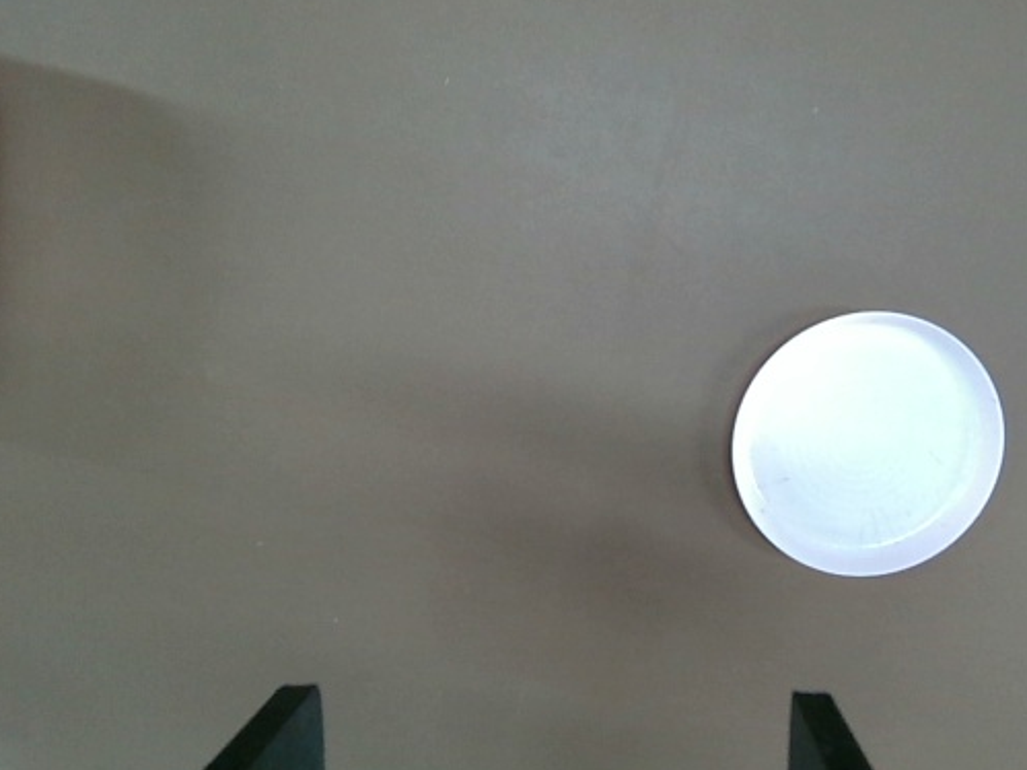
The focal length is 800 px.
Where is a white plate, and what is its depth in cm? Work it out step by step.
Location: (869, 443)
Endpoints: (770, 541), (965, 346)
Size in the image = sqrt((965 - 770)^2 + (541 - 346)^2) = 276 px
Actual size ≈ 18.7 cm
Depth = focal length * actual size / size in the image = 800 * 18.7 / 276 = 54.2 cm
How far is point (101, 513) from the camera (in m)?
0.58
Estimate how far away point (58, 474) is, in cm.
57.4
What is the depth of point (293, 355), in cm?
55.4
